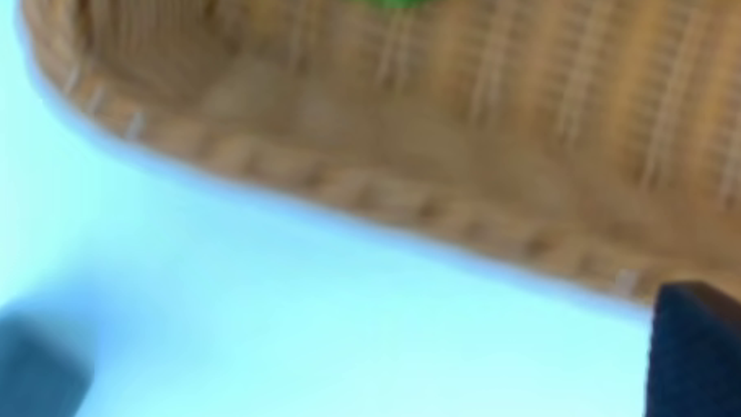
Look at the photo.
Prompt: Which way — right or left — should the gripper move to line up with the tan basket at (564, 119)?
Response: right

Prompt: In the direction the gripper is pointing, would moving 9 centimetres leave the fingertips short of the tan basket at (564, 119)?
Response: Yes.

